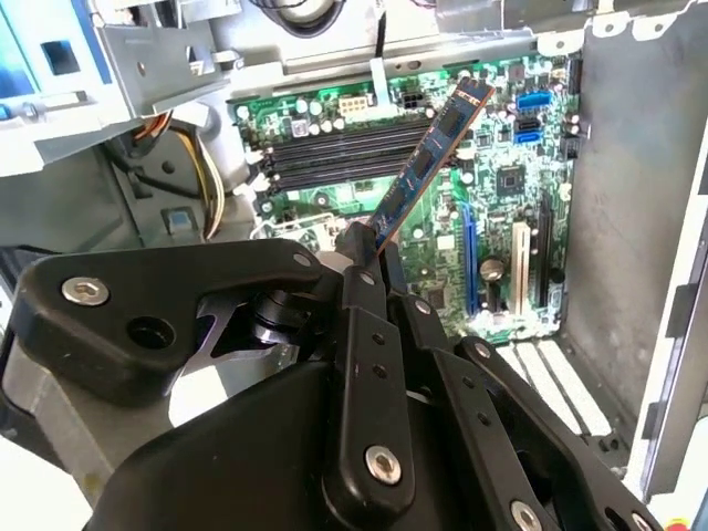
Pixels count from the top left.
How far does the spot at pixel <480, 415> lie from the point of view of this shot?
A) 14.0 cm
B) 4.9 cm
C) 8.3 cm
C)
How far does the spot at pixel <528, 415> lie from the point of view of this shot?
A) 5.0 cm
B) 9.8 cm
B)
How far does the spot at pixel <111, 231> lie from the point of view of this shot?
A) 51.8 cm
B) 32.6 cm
B)
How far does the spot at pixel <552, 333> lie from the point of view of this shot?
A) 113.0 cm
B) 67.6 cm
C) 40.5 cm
C)
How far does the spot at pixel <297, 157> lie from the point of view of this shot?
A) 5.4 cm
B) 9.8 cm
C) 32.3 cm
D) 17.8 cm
C)
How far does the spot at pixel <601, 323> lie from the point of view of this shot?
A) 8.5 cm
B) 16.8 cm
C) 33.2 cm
C)
